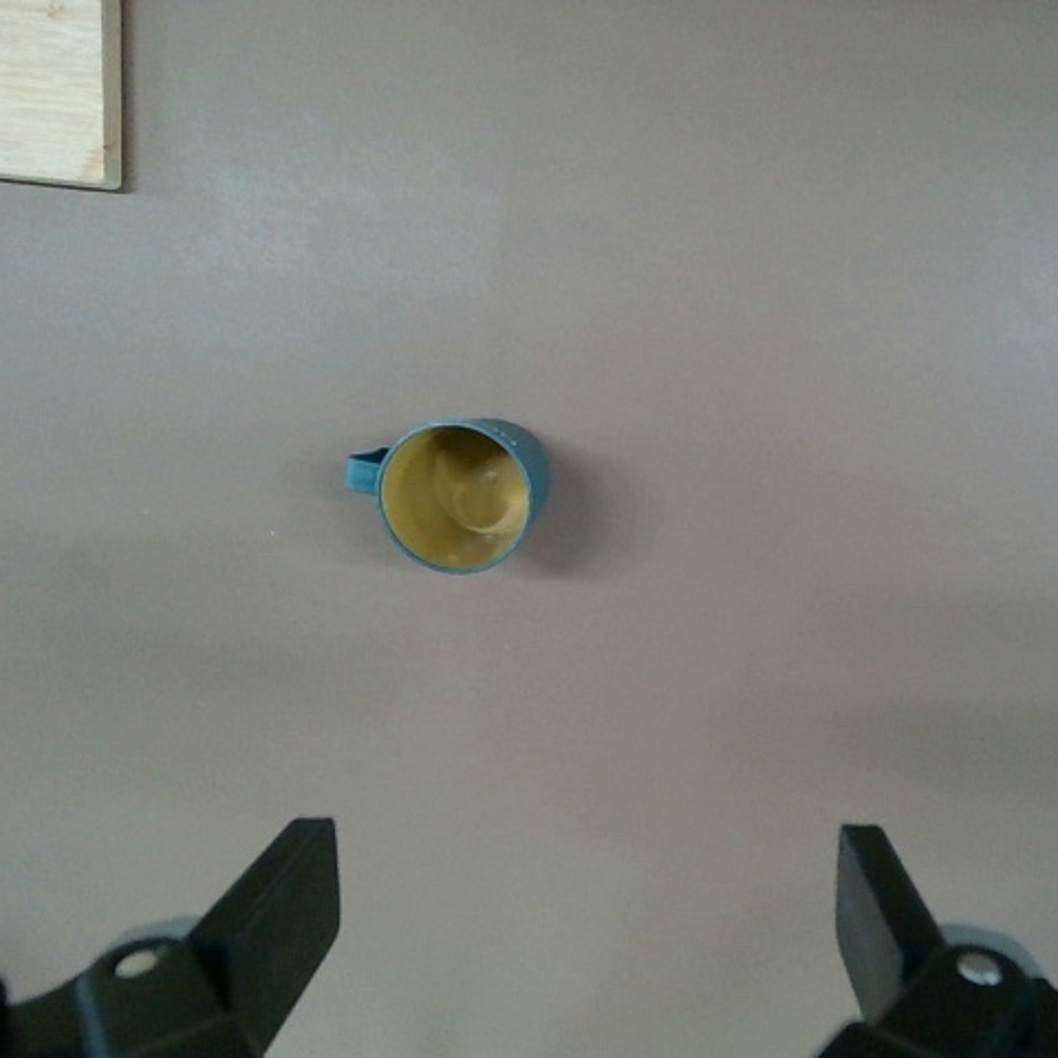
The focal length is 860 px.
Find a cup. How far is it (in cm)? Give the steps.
Position in the image: (457, 486)
Endpoints: (386, 526), (546, 457)
Apparent size = √((546 − 386)² + (526 − 457)²) = 174 px
True size ≈ 10.3 cm
Distance from the camera = focal length × true size / apparent size = 860 × 10.3 / 174 = 50.9 cm
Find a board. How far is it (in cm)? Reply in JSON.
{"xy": [31, 67], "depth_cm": 49.5}
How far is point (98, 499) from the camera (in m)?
0.56
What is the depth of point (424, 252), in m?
0.52
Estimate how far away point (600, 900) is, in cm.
59.6
